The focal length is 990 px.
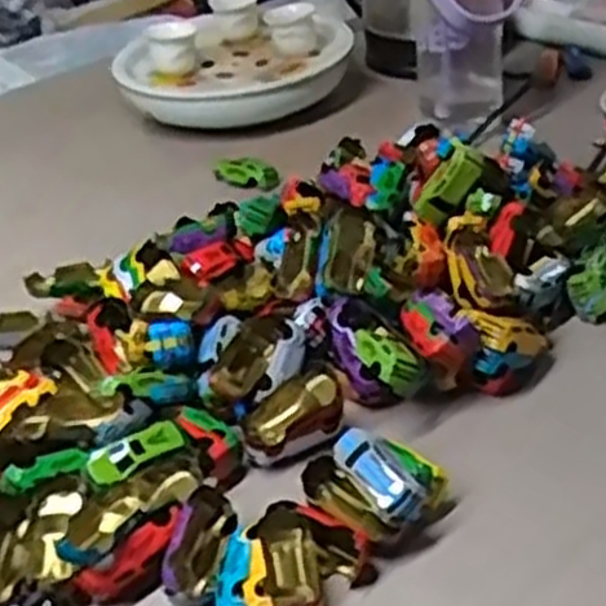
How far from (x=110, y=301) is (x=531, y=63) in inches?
24.21

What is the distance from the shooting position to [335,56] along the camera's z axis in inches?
41.70

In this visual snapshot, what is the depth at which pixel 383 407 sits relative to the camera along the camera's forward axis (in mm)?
644

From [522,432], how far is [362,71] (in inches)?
24.58

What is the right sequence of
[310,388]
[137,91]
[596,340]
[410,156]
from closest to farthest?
[310,388] → [596,340] → [410,156] → [137,91]

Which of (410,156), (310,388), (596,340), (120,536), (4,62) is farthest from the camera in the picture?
(4,62)

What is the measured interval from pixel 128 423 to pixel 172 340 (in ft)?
0.22

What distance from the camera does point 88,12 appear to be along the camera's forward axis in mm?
2230

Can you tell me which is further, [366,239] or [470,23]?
[470,23]

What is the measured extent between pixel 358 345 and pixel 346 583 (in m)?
0.16

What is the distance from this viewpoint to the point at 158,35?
105.2 centimetres

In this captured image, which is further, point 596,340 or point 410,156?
point 410,156

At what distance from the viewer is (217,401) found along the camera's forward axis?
0.63 metres

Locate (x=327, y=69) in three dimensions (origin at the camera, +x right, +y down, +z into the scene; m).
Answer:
(0.027, -0.249, 1.063)

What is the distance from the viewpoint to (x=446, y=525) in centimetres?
54.8

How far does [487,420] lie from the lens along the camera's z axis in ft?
2.04

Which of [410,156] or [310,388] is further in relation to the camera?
[410,156]

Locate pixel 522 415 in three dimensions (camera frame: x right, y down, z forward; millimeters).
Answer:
(143, 73, 636)

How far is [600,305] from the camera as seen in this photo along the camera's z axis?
67.8 centimetres

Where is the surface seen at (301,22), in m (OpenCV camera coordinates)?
(-0.001, -0.295, 1.052)

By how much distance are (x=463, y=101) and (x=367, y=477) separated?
528mm

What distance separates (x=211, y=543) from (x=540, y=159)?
42.4 cm

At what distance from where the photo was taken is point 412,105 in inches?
38.30
